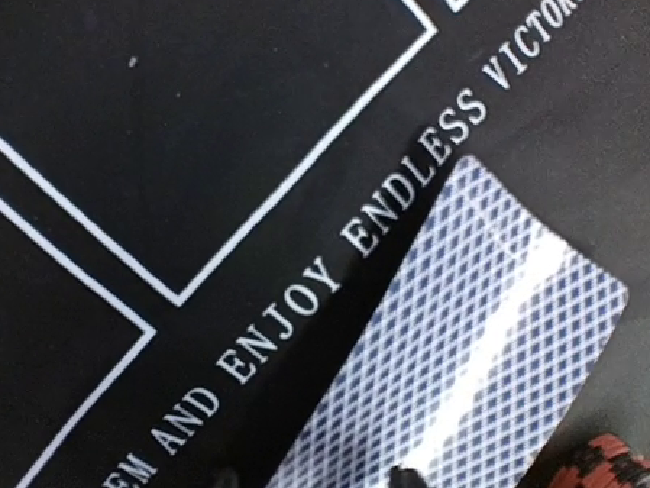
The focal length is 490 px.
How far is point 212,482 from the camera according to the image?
82 millimetres

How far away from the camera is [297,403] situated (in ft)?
0.309

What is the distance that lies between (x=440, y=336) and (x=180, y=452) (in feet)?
0.188

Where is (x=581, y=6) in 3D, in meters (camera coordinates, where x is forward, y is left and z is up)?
(0.097, -0.061, 0.056)

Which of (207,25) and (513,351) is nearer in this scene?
(207,25)

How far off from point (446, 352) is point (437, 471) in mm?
30

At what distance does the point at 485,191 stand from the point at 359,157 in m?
0.027

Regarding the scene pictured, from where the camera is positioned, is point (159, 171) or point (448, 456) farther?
point (448, 456)

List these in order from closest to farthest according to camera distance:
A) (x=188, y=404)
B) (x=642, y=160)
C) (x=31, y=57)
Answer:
(x=31, y=57) < (x=188, y=404) < (x=642, y=160)

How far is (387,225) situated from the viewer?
92 mm

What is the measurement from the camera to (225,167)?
81 mm

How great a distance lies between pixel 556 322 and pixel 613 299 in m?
0.018

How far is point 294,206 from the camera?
0.086 m

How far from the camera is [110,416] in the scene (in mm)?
84

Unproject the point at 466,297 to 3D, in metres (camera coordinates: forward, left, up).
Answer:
(0.097, -0.029, -0.011)

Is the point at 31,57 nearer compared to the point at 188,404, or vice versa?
the point at 31,57

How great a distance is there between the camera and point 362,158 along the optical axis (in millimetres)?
88

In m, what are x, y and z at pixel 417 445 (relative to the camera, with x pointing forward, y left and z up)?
(0.101, -0.021, -0.044)

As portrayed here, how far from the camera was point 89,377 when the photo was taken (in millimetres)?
81

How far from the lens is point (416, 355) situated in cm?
9.7

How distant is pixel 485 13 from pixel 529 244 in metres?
0.049

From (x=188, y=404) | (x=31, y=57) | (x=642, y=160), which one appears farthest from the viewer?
(x=642, y=160)

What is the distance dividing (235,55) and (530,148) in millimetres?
64
